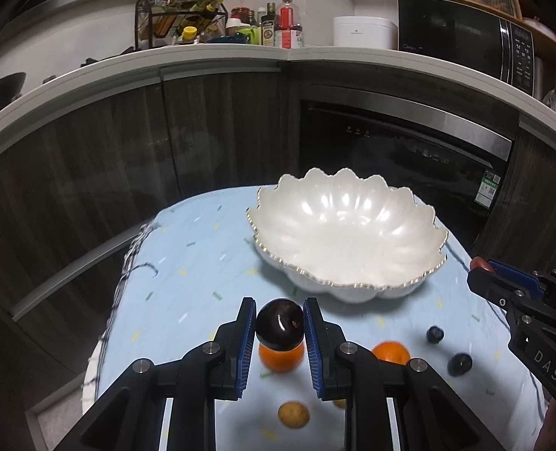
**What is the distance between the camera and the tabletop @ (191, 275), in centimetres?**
30.3 cm.

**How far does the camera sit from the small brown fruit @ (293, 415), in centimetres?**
14.5 cm.

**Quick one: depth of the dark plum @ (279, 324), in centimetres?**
10.8 cm.

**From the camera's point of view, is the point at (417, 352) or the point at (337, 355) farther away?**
The point at (417, 352).

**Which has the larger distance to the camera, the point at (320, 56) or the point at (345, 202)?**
The point at (320, 56).

